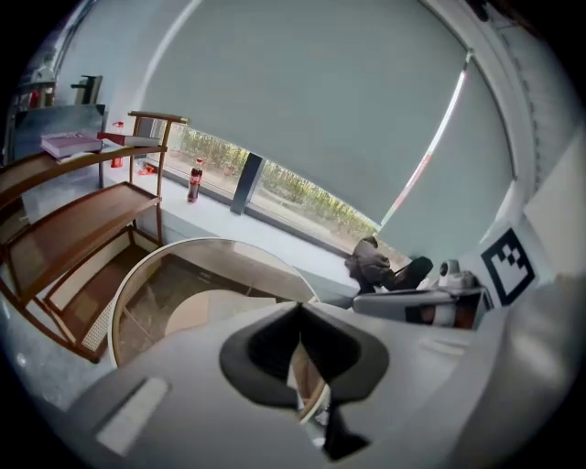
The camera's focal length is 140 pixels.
* **sensor-to-point at <288, 183> distance:** 86.7 centimetres
* **farther item, the point at <239, 119> vs the point at <396, 206>:** the point at <396, 206>
* **the point at <187, 227> observed depth:** 56.3 centimetres
* **the point at <233, 143> depth:** 57.1 centimetres
